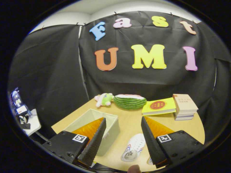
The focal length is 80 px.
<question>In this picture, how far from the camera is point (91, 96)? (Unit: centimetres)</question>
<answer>109.2</answer>
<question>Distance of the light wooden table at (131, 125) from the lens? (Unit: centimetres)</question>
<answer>47.5</answer>
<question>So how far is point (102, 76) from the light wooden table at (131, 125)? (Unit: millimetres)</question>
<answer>693</answer>
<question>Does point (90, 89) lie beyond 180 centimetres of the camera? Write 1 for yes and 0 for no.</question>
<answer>0</answer>
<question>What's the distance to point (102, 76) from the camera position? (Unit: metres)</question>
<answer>0.929</answer>
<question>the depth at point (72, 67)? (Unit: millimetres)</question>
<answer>887</answer>
